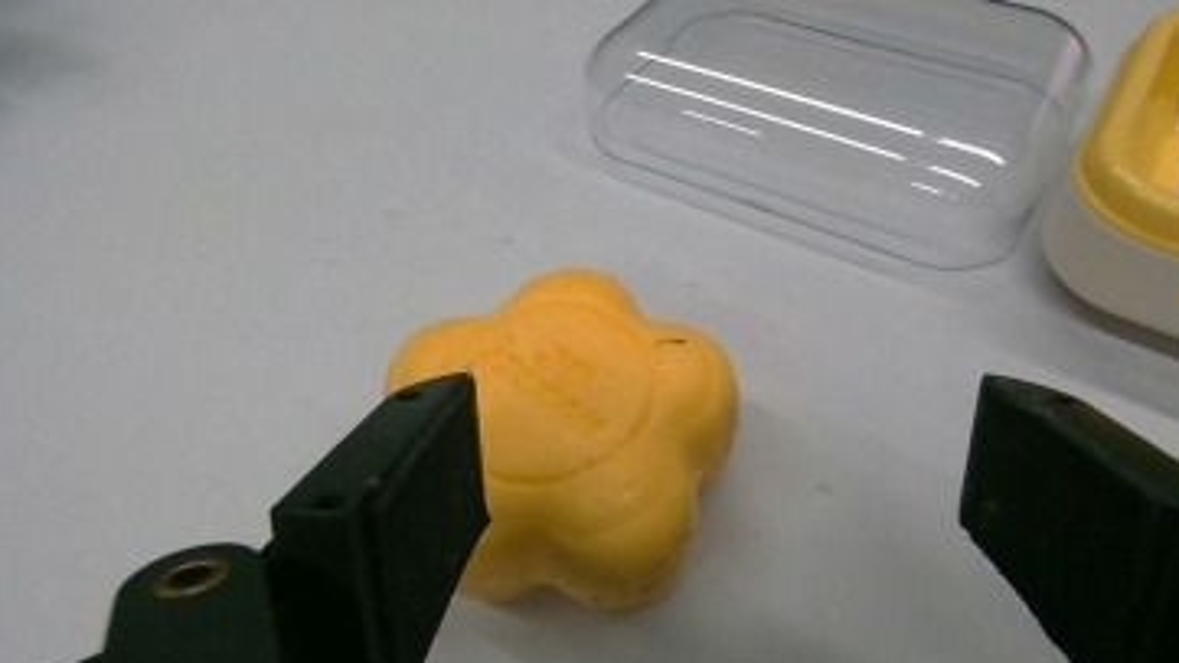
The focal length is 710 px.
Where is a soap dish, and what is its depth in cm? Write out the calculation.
Pixel: (857, 119)
Opposite edges: (592, 135), (1066, 135)
Size in the image = 1066 - 592 = 474 px
Actual size ~ 14.2 cm
Distance from the camera = focal length * actual size / size in the image = 710 * 14.2 / 474 = 21.3 cm
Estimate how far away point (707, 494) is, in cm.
14.7
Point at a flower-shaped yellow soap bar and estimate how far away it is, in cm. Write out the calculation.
Pixel: (602, 383)
Opposite edges: (527, 287), (641, 603)
Size in the image = sqrt((641 - 527)**2 + (603 - 287)**2) = 336 px
Actual size ~ 6.2 cm
Distance from the camera = focal length * actual size / size in the image = 710 * 6.2 / 336 = 13.1 cm
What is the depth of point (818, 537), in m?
0.140
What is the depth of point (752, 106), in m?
0.223
